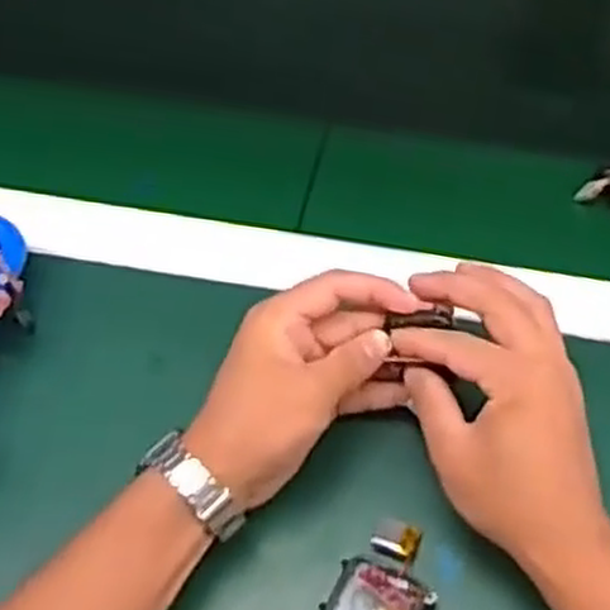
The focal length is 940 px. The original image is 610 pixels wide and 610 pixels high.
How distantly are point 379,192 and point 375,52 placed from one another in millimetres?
274

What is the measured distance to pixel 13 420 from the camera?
556 mm

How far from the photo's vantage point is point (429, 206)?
644 millimetres

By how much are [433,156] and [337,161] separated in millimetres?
67

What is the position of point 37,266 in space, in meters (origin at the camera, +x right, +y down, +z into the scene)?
(-0.150, -0.024, 0.567)

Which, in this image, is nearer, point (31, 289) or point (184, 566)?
point (184, 566)

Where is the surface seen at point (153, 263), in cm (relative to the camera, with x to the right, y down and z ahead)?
(-9.0, -2.7, 59.7)

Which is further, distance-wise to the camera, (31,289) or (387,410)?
(31,289)

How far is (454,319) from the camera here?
474 mm

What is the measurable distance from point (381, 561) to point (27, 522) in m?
0.211

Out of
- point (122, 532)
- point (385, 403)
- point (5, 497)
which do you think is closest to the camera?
point (122, 532)

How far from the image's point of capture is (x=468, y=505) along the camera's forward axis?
1.392 feet

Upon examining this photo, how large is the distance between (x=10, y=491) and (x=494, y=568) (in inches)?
10.51

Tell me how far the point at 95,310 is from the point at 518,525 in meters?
0.288

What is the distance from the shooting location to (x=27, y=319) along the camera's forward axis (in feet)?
1.850

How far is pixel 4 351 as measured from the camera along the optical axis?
55.7 centimetres

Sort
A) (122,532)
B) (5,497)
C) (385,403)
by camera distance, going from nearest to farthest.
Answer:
(122,532) < (385,403) < (5,497)

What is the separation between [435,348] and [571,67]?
2.712ft

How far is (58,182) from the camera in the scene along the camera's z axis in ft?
3.745

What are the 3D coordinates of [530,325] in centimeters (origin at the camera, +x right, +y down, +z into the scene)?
(10.9, 1.0, 44.7)

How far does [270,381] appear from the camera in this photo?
1.518 feet

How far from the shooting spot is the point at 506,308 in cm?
45.3

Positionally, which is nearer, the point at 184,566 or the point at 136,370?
the point at 184,566
